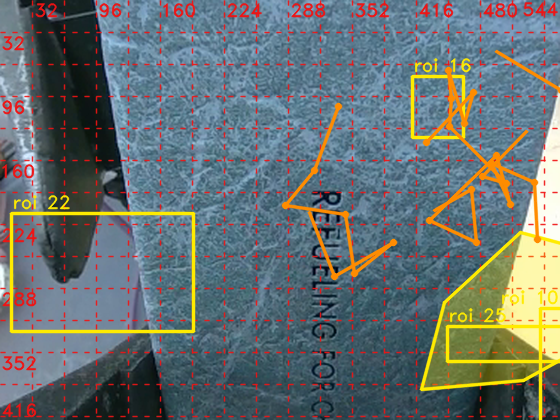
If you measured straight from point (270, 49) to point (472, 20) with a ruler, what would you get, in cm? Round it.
About 3 cm.
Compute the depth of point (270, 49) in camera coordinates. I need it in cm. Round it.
About 8 cm.
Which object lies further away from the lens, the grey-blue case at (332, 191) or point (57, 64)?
Point (57, 64).
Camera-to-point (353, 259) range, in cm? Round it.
About 10 cm.
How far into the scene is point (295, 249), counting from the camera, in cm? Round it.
About 10 cm.
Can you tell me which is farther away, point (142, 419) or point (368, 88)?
Point (142, 419).
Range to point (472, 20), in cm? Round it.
About 8 cm.
